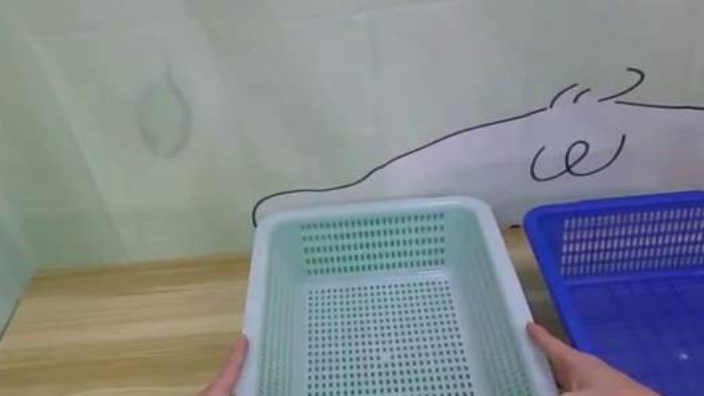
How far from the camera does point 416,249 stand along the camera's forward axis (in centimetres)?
77.6

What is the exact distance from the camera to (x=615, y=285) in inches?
30.35

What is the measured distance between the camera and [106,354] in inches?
28.54

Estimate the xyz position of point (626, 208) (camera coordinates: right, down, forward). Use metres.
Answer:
(0.300, 0.015, 0.740)

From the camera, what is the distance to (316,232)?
76.2 cm

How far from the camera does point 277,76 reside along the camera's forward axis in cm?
72.6

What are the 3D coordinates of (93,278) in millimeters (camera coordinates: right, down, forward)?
(-345, 119, 835)

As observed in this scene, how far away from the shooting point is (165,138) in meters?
0.761

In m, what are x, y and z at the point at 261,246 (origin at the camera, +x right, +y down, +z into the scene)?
(-0.101, 0.060, 0.712)

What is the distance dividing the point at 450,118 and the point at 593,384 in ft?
1.309

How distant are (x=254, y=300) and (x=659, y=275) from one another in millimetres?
477

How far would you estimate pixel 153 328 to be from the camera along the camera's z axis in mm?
763

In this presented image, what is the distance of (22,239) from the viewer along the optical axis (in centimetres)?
82.1

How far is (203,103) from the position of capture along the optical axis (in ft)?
2.426
